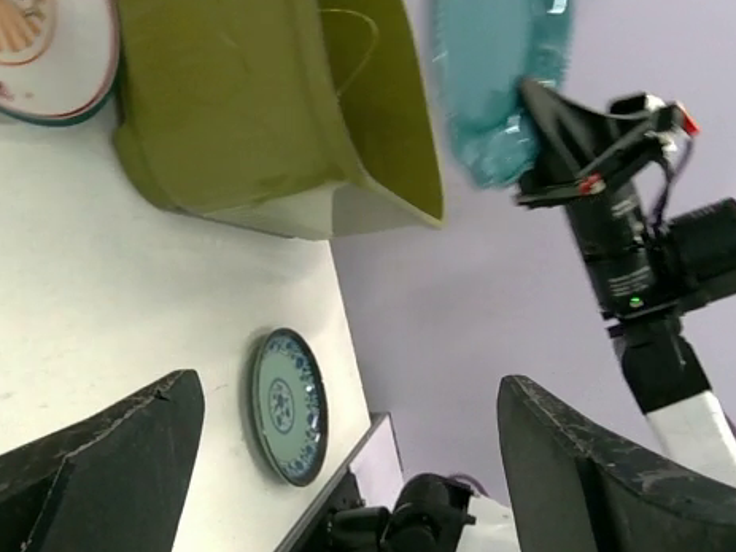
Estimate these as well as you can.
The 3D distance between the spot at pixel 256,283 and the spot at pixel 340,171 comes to 0.231 m.
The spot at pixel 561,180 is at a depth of 0.459 m.
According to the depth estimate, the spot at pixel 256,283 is 0.607 m from the camera.
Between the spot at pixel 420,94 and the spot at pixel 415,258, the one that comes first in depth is the spot at pixel 420,94.
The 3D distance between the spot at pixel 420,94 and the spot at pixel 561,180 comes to 0.323 m.
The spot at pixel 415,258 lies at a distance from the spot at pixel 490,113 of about 0.450 m.
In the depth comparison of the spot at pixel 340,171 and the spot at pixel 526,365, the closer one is the spot at pixel 340,171.
